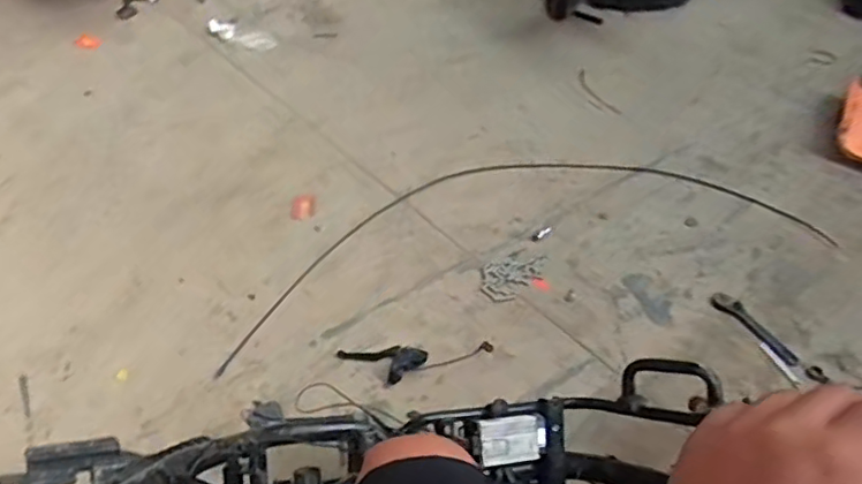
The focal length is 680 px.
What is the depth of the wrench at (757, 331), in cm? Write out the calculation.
Opposite edges: (713, 294), (800, 362)
Physical size parallel to the image plane ≈ 22.4 cm
Size in pixels = √((800 − 713)² + (362 − 294)²) = 110 px
Depth = focal length × physical size ÷ size in pixels = 680 × 22.4 ÷ 110 = 138.5 cm
